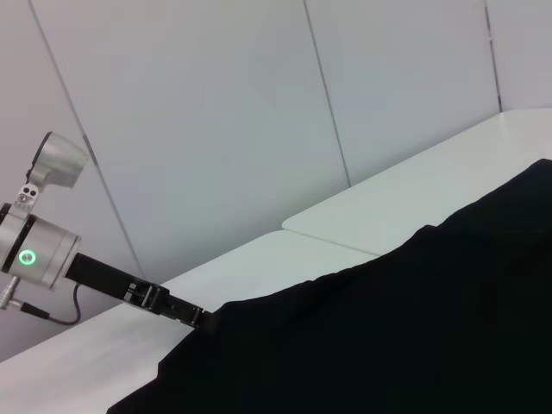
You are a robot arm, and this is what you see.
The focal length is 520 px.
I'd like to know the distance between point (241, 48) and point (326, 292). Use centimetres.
43.0 centimetres.
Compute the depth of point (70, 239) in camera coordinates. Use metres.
0.464 metres.
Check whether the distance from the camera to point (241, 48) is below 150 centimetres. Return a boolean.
True
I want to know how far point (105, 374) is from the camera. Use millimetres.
548 millimetres.
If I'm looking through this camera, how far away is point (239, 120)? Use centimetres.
82.4 centimetres.
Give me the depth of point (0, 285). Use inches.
27.8 inches.
